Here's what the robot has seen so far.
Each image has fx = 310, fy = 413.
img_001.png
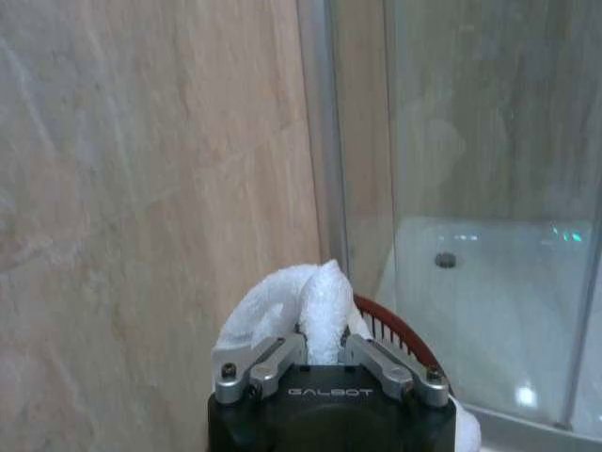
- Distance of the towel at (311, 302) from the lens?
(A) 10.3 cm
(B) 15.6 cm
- B
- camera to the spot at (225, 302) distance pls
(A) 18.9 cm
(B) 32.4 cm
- B
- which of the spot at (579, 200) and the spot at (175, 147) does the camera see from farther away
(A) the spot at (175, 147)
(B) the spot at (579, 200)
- B
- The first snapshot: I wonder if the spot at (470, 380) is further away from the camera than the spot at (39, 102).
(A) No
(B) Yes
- B
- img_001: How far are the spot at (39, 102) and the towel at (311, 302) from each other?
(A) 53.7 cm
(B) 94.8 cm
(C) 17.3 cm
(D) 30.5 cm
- C
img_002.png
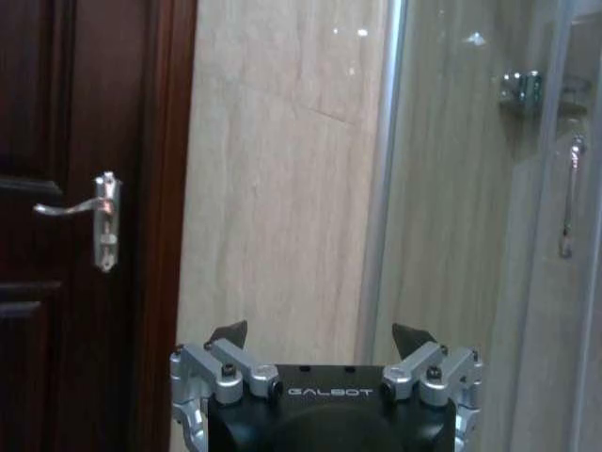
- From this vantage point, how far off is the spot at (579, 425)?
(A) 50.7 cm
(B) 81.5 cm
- A
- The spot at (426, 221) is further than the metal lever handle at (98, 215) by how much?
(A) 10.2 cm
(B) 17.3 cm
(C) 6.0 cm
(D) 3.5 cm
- B
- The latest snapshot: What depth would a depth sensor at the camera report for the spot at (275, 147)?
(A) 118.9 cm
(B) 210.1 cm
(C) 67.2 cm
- C
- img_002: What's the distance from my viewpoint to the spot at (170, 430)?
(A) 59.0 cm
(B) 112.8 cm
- A
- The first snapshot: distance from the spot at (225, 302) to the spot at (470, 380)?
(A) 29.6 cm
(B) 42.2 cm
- B
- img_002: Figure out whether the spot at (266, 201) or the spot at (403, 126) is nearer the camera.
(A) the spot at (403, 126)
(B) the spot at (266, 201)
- B
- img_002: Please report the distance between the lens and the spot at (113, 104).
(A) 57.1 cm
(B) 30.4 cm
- A
